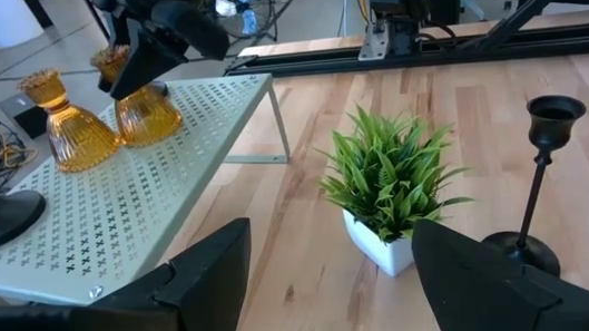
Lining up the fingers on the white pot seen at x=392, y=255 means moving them 7.0 cm right and 12.4 cm down.
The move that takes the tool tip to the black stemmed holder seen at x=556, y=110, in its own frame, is 16.0 cm right, 1.2 cm up and 14.1 cm forward.
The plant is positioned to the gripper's right.
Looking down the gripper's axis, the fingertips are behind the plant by 16.5 cm.
